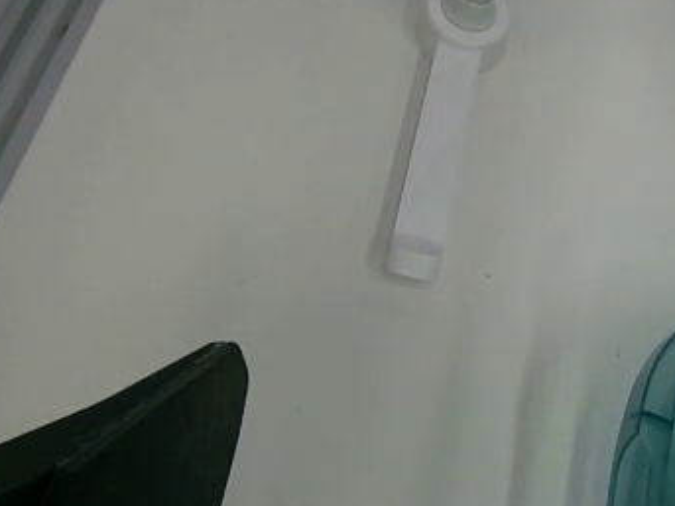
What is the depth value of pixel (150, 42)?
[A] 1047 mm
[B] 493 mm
B
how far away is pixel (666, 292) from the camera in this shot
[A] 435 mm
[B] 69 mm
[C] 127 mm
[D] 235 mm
A
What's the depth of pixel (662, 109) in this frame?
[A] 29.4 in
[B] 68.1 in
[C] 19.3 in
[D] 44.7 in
C
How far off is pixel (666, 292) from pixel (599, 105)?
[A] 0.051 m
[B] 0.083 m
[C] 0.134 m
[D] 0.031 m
C
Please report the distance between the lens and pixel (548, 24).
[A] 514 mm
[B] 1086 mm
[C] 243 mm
A
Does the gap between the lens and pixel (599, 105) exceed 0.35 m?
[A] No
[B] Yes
B
